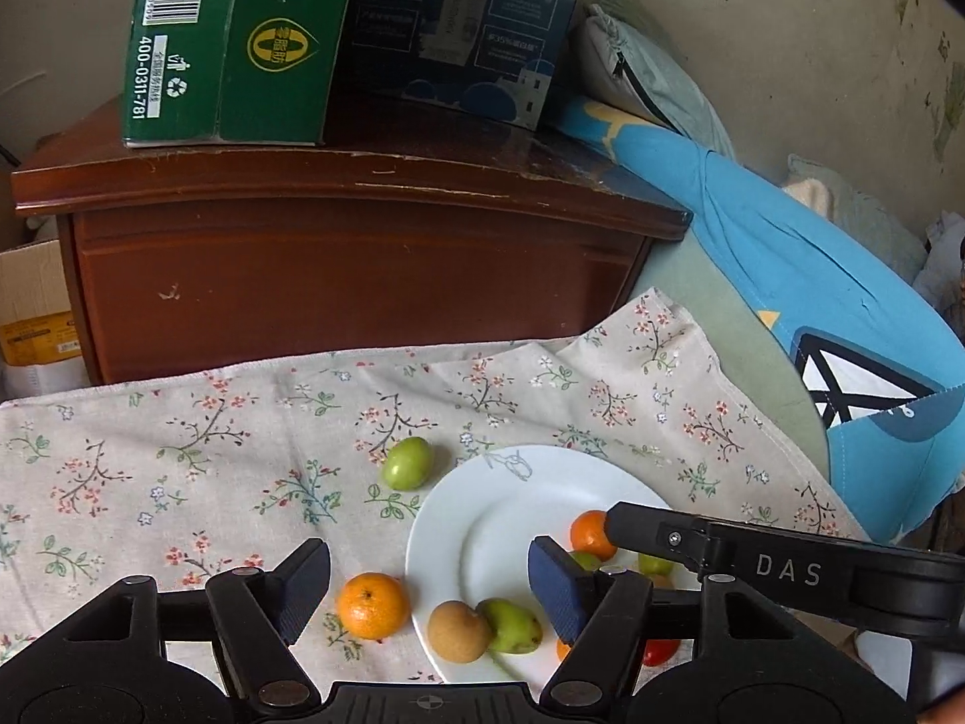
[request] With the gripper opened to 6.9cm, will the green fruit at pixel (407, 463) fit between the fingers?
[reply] yes
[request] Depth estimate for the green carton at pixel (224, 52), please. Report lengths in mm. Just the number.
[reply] 180
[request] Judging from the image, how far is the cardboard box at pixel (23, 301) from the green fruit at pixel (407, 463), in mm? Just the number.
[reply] 384
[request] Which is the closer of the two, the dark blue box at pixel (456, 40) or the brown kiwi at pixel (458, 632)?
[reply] brown kiwi
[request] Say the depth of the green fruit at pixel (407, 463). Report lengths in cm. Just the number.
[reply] 29.8
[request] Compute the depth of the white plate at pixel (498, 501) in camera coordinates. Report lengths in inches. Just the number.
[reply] 12.0
